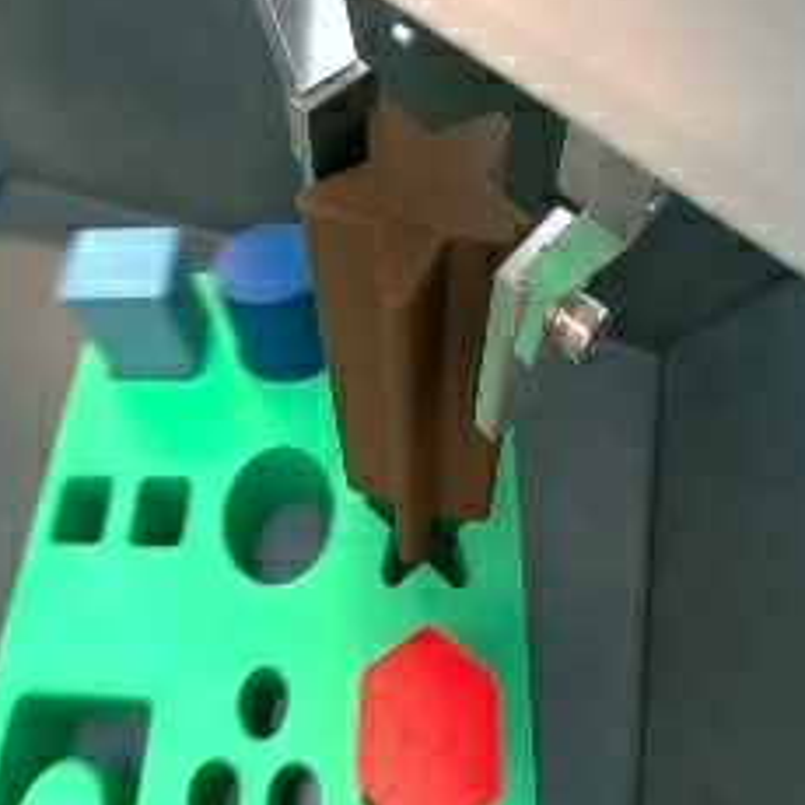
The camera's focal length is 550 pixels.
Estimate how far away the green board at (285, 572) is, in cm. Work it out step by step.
Actual size: about 22.8 cm
Endpoints: (22, 572), (519, 572)
Size in pixels = 519 - 22 = 497 px
Distance = focal length * actual size / size in pixels = 550 * 22.8 / 497 = 25.2 cm
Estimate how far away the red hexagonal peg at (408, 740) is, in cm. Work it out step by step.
Actual size: about 4.4 cm
Endpoints: (358, 740), (498, 740)
Size in pixels = 498 - 358 = 140 px
Distance = focal length * actual size / size in pixels = 550 * 4.4 / 140 = 17.3 cm
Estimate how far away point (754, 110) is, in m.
0.061
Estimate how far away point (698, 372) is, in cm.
31.1
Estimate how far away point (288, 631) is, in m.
0.236
